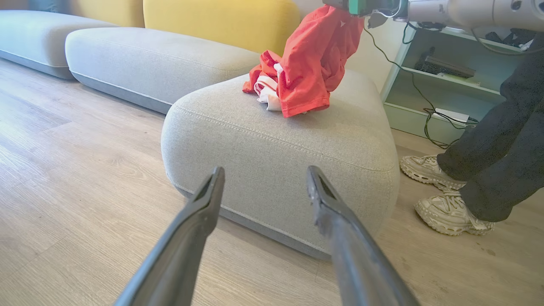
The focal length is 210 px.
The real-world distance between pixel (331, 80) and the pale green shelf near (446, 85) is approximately 135.7 cm.
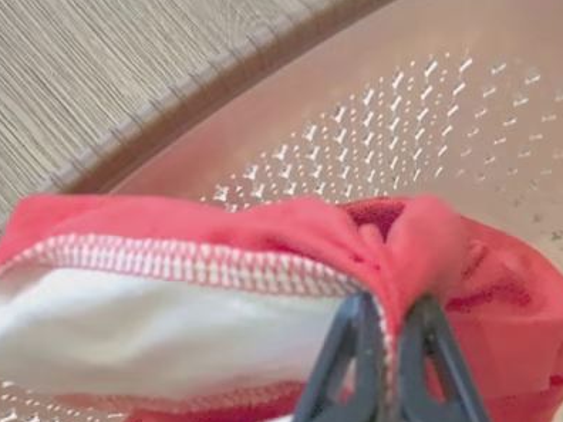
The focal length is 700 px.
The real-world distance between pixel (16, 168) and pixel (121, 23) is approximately 9.2 cm.
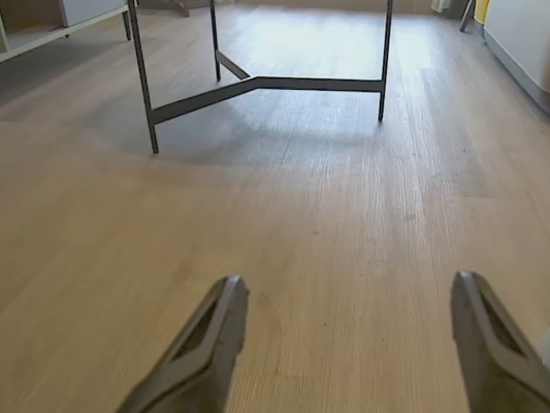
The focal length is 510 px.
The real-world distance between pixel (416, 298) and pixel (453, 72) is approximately 146.8 cm.
